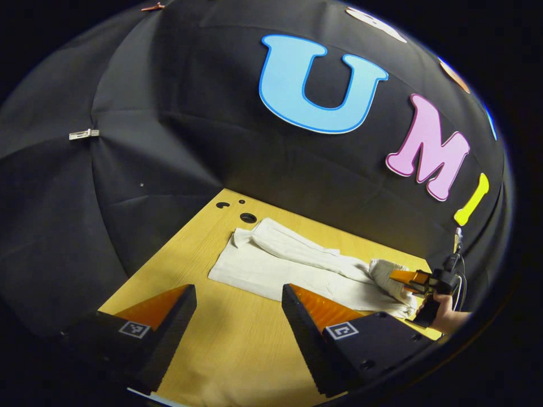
Check whether the spot at (309, 77) lies at a greater depth than the spot at (201, 159).

no

what depth is the spot at (255, 290) at
Report lengths in metres. Number only.

0.336

How much further from the lens than the spot at (199, 92) is the spot at (210, 210) (metres)? Number only.

0.141

Estimate the distance from the camera to the spot at (216, 227). Report lengths in metres. Number only.

0.481

Camera-to-spot at (228, 111) range (metres)? Number only.

0.437

